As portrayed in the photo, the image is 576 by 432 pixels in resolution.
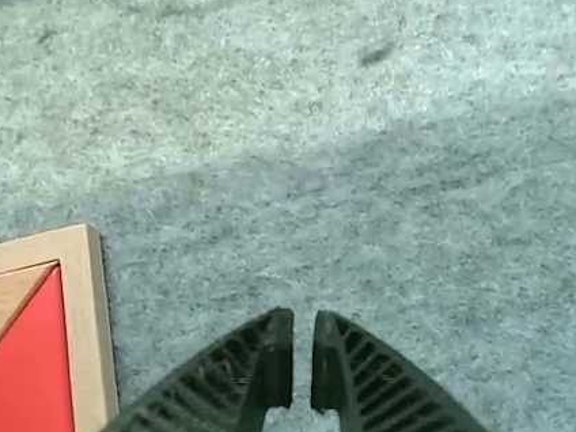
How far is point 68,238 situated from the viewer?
0.643 ft

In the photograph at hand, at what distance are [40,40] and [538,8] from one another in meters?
0.175

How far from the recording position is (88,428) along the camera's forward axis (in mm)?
178

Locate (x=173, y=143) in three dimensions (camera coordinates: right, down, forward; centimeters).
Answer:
(-3.8, -2.4, 20.8)

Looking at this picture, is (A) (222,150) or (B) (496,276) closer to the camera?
(B) (496,276)

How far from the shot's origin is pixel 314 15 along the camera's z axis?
21.2cm

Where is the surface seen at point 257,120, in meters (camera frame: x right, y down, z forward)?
(-0.010, -0.032, 0.205)

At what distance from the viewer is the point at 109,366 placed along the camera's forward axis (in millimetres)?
188

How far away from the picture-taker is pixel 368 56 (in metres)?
0.204

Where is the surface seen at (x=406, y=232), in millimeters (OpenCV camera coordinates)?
(37, 5, 186)

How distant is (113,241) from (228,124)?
5.3cm

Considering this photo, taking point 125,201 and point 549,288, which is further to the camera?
point 125,201

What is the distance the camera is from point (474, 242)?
0.596 feet

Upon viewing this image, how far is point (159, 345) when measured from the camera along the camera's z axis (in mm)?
190

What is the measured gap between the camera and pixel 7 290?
0.637 feet

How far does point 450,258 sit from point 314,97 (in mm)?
70

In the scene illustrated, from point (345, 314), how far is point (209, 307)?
0.042m

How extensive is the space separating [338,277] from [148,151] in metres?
0.077

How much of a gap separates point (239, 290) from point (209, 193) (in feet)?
0.110

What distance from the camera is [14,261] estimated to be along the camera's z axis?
197 mm

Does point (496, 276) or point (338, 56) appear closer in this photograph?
point (496, 276)
